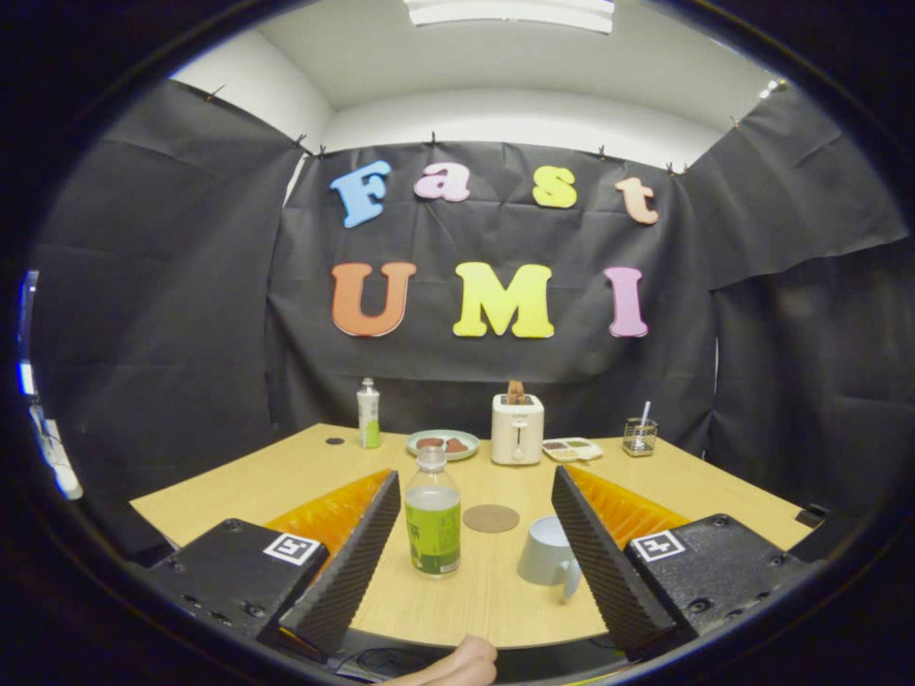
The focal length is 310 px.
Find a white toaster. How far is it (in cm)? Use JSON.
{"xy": [518, 420], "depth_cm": 69.7}
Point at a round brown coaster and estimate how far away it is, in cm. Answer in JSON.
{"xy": [489, 517], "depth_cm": 44.7}
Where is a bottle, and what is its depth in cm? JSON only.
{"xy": [434, 496], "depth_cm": 27.5}
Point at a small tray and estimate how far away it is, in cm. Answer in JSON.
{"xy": [565, 449], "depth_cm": 77.9}
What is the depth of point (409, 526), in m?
0.28
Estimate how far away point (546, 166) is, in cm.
109.0
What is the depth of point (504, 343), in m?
1.04
